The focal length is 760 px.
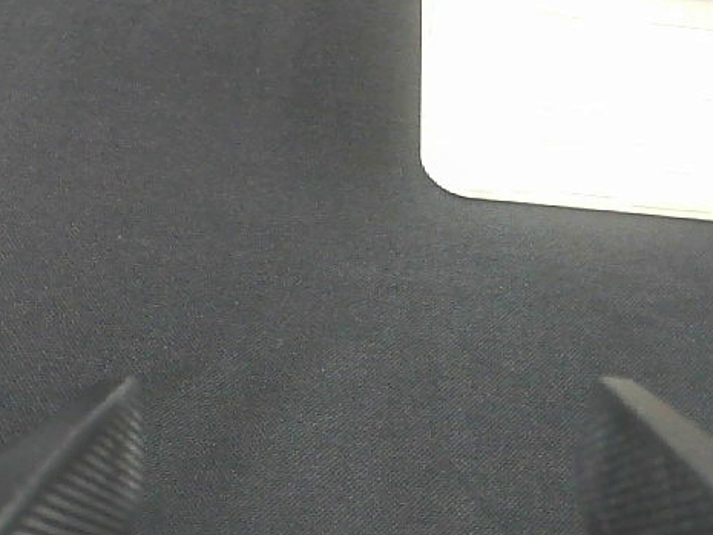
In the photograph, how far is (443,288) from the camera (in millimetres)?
431

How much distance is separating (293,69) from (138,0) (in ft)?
0.44

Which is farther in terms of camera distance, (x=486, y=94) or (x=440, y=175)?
(x=440, y=175)

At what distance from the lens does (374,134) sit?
0.50 meters

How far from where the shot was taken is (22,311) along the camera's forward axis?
15.73 inches

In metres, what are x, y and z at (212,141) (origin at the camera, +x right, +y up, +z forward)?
(-0.091, 0.080, 0.484)

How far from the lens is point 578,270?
17.58 inches

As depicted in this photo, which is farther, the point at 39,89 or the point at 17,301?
the point at 39,89

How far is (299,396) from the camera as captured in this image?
1.261ft

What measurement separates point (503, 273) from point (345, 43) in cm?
22.2

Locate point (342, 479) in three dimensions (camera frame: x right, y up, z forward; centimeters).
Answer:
(-0.6, -9.8, 36.1)

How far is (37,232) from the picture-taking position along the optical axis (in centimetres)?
43.1

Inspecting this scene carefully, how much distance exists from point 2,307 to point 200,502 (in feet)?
0.49

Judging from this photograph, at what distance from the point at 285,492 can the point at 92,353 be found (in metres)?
0.12

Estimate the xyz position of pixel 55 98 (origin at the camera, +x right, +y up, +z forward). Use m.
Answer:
(-0.193, 0.109, 0.494)

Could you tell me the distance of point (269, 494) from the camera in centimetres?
35.4

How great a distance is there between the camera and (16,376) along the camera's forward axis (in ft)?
1.24

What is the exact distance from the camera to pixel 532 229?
462mm

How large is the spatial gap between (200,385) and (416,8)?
1.157ft

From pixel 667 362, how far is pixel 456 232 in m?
0.14
